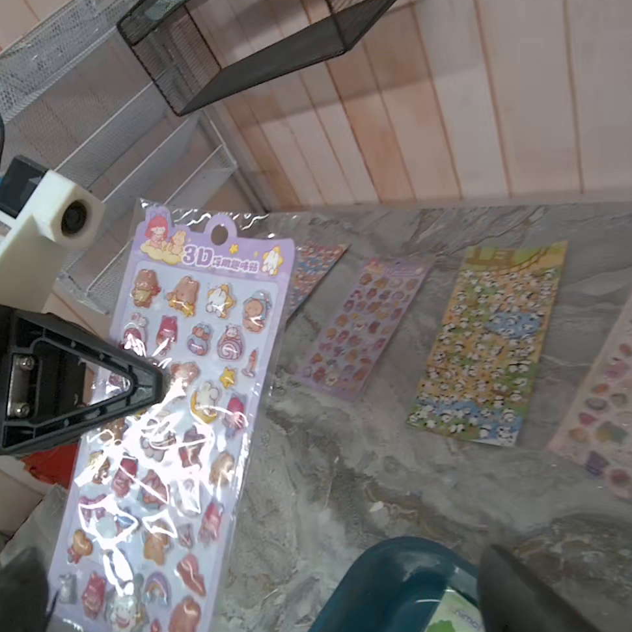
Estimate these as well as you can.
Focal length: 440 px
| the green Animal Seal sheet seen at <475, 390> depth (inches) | 15.9 |
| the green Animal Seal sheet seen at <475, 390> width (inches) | 3.8 |
